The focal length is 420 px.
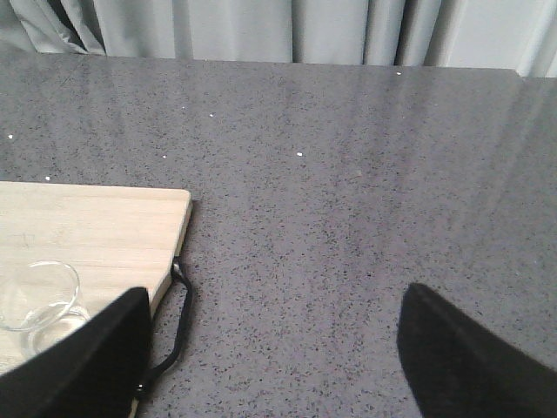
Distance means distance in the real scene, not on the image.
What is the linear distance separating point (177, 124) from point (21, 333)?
30.6 cm

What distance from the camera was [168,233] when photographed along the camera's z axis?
14.56 inches

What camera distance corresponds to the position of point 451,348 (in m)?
0.087

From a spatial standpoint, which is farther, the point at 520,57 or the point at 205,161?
the point at 520,57

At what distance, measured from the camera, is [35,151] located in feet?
1.588

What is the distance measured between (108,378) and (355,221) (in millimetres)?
347

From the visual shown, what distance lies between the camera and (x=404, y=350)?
113 millimetres

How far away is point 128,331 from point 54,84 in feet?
2.010

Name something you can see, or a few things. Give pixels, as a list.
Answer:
- beaker (39,300)

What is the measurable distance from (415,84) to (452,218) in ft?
0.932

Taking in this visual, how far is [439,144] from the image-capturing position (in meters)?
0.521

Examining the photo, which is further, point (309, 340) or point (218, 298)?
point (218, 298)

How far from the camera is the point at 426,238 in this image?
0.402 meters

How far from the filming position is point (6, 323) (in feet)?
0.989

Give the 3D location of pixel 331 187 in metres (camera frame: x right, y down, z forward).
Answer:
(0.052, -0.013, 0.452)

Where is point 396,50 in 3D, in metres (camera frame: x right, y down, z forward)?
(0.183, -0.239, 0.686)

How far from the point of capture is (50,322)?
303 millimetres

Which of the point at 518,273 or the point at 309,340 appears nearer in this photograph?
the point at 309,340
